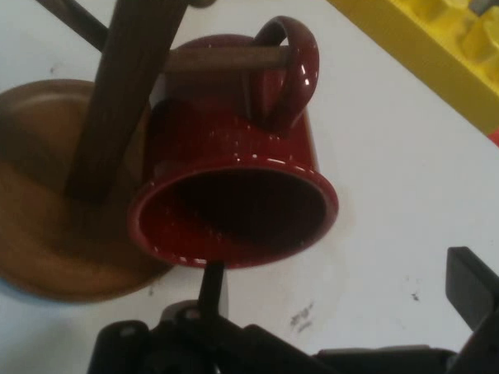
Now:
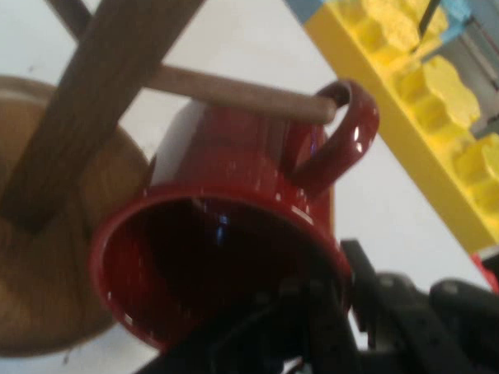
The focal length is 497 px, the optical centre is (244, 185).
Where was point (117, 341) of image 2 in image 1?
[186, 272]
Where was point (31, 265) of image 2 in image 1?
[104, 229]
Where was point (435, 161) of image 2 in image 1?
[440, 49]
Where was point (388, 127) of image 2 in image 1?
[387, 27]
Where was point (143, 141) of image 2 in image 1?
hidden
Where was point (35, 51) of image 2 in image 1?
[50, 53]
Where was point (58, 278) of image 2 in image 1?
[127, 234]
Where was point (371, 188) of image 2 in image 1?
[375, 94]
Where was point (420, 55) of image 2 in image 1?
out of view
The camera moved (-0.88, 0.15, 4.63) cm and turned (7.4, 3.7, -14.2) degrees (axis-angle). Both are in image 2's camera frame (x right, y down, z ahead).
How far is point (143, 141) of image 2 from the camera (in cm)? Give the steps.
In image 1: hidden, so can't triangulate
Estimated depth ≈ 32.5 cm
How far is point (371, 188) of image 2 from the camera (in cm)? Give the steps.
In image 1: (375, 94)
Lens distortion: small
With the camera's turn undone = (375, 94) rotated by (-7.4, -3.7, 14.2) degrees = (350, 189)
Shift in x = 350 − 371 = -21 px
Pixels from centre = 350 − 244 = 106 px
Depth = (focal length × move right − pixels from centre × move ahead) ÷ shift = (497 × (-0.88) − 106 × 4.63) ÷ (-21) = (-437.36 − 490.78) ÷ (-21) = -928.14 ÷ (-21) = 44.2 cm
